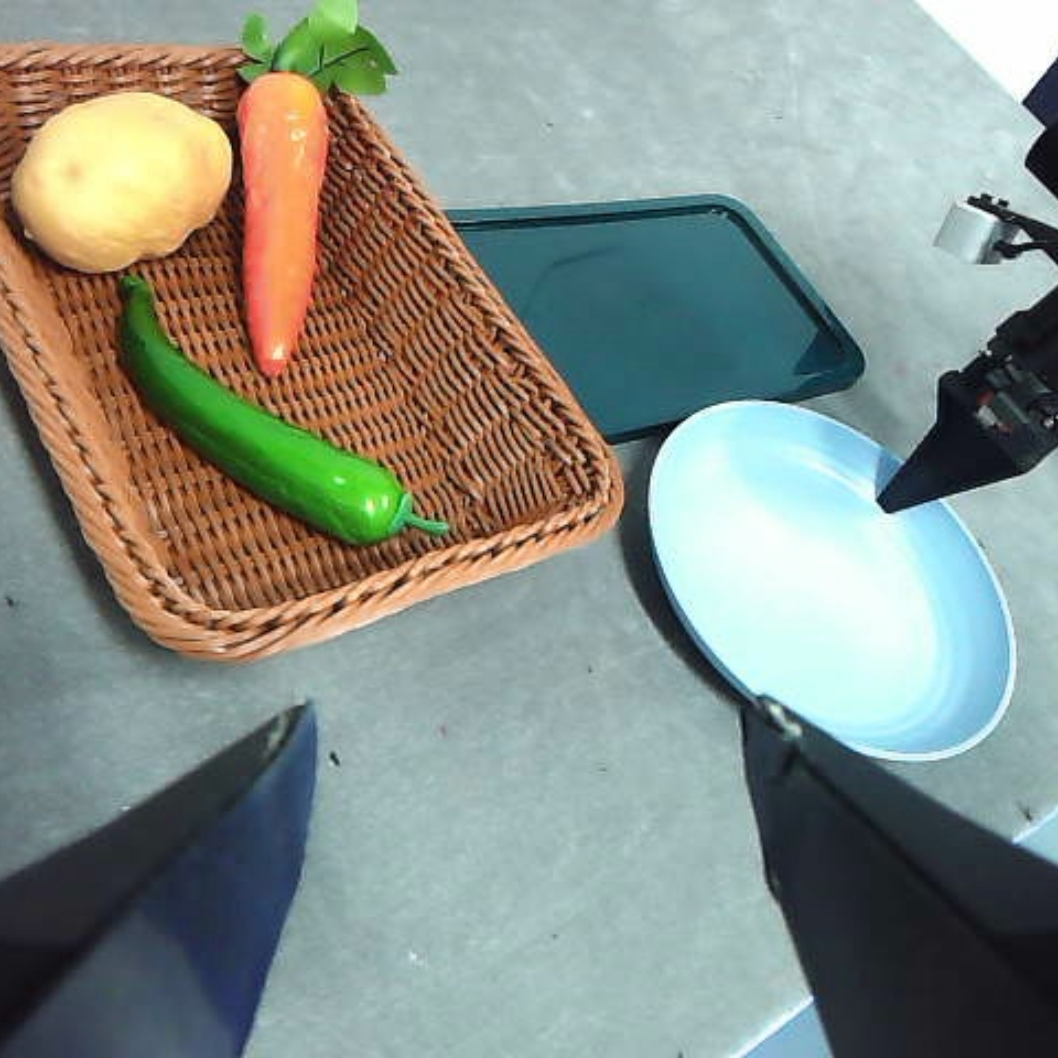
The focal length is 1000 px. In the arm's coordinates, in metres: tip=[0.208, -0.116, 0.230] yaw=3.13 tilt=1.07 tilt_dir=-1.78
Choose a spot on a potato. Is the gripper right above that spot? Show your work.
Potato: at (122, 177)
Where the gripper would land: below the image
Error right in the image ≈ -0.116 m
Error up in the image ≈ 0.292 m
Image right, in the arm's axes = (cos(yaw), sin(yaw)) = (cos(3.13), sin(3.13)) = (-1.000, 0.012)
Image up, in the arm's axes = (-sin(yaw), cos(yaw)) = (-0.012, -1.000)
Move = error right × image right + error up × image up = -0.116 × (-1.000, 0.012) + 0.292 × (-0.012, -1.000) = (0.112, -0.293) m
New position = tip + move = (0.208, -0.116) + (0.112, -0.293) = (0.320, -0.409) m
Length of the move = √(0.112² + (-0.293)²) = 0.314 m
Lined up (within 0.02 m)? 0.314 ≥ 0.02, so no
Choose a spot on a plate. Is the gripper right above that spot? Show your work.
Plate: at (805, 571)
Where the gripper would land: below the image
Error right in the image ≈ 0.220 m
Error up in the image ≈ 0.232 m
Image right, in the arm's axes = (cos(yaw), sin(yaw)) = (cos(3.13), sin(3.13)) = (-1.000, 0.012)
Image up, in the arm's axes = (-sin(yaw), cos(yaw)) = (-0.012, -1.000)
Move = error right × image right + error up × image up = 0.220 × (-1.000, 0.012) + 0.232 × (-0.012, -1.000) = (-0.223, -0.229) m
New position = tip + move = (0.208, -0.116) + (-0.223, -0.229) = (-0.015, -0.345) m
Length of the move = √((-0.223)² + (-0.229)²) = 0.320 m
Lined up (within 0.02 m)? 0.320 ≥ 0.02, so no
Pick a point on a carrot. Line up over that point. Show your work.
Carrot: at (281, 210)
Where the gripper would land: below the image
Error right in the image ≈ -0.058 m
Error up in the image ≈ 0.310 m
Image right, in the arm's axes = (cos(yaw), sin(yaw)) = (cos(3.13), sin(3.13)) = (-1.000, 0.012)
Image up, in the arm's axes = (-sin(yaw), cos(yaw)) = (-0.012, -1.000)
Move = error right × image right + error up × image up = -0.058 × (-1.000, 0.012) + 0.310 × (-0.012, -1.000) = (0.054, -0.311) m
New position = tip + move = (0.208, -0.116) + (0.054, -0.311) = (0.262, -0.427) m
Length of the move = √(0.054² + (-0.311)²) = 0.316 m
Lined up before moving (within 0.02 m)? 0.316 ≥ 0.02, so no
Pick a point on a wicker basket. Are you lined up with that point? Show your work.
Wicker basket: at (574, 463)
Where the gripper would land: below the image
Error right in the image ≈ 0.075 m
Error up in the image ≈ 0.208 m
Image right, in the arm's axes = (cos(yaw), sin(yaw)) = (cos(3.13), sin(3.13)) = (-1.000, 0.012)
Image up, in the arm's axes = (-sin(yaw), cos(yaw)) = (-0.012, -1.000)
Move = error right × image right + error up × image up = 0.075 × (-1.000, 0.012) + 0.208 × (-0.012, -1.000) = (-0.077, -0.207) m
New position = tip + move = (0.208, -0.116) + (-0.077, -0.207) = (0.131, -0.323) m
Length of the move = √((-0.077)² + (-0.207)²) = 0.221 m
Lined up (within 0.02 m)? 0.221 ≥ 0.02, so no
